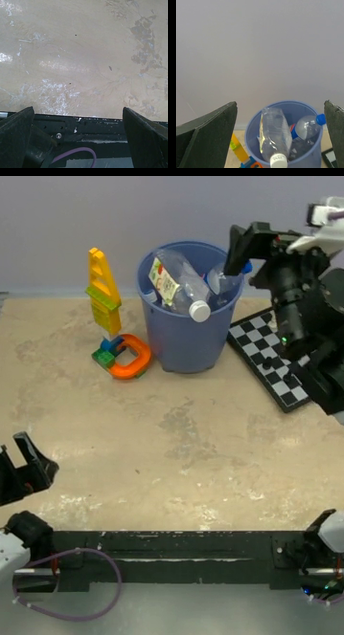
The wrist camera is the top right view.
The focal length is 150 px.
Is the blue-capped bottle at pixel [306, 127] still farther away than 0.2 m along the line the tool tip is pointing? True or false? false
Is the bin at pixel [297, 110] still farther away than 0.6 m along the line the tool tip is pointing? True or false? false
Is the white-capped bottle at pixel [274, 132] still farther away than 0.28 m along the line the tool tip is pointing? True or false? false
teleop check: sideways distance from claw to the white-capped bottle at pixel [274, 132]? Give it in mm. 17 mm to the left, approximately.
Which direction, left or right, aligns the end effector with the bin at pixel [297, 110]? My answer: right.
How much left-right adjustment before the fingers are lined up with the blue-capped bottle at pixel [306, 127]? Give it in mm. It comes to 81 mm to the right.
